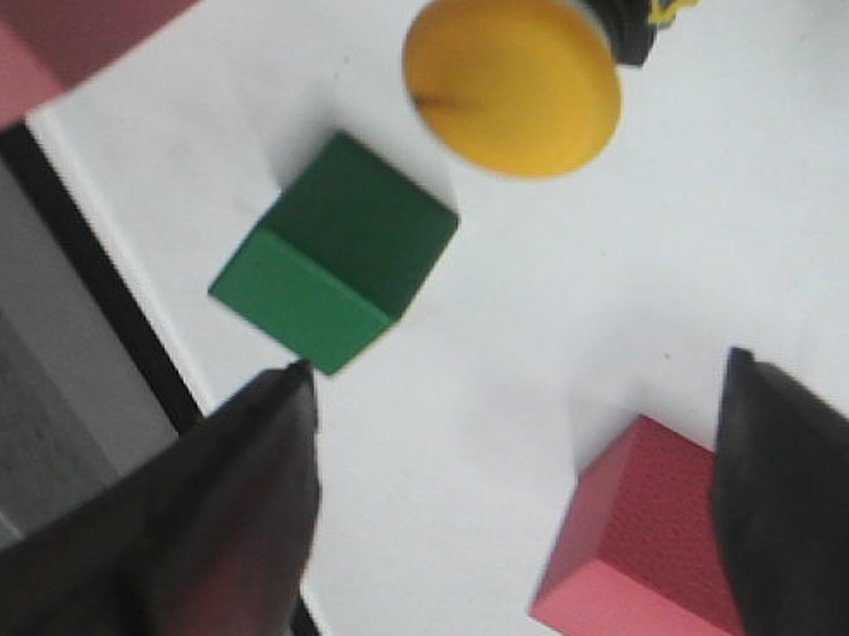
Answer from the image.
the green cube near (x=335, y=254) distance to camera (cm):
23
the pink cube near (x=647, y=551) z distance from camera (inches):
10
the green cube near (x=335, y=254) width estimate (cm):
5
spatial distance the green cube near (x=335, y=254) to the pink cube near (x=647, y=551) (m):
0.13
